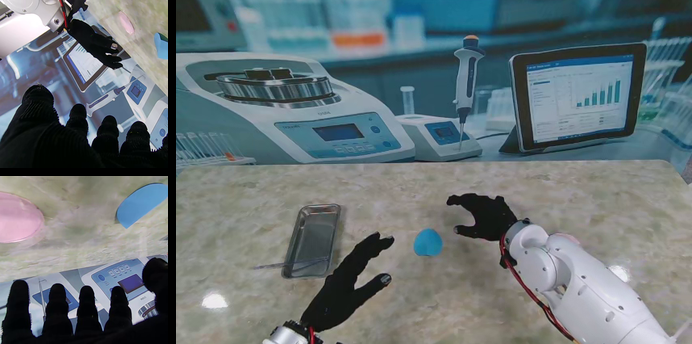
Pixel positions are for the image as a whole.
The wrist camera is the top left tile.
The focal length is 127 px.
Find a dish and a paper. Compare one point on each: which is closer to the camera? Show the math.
Dish: at (126, 22), depth ~ 43.0 cm
Paper: at (164, 46), depth ~ 30.5 cm
Compare the depths: 30.5 < 43.0
Answer: paper
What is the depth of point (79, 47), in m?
0.923
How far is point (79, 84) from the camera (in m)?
0.783
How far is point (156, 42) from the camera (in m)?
0.334
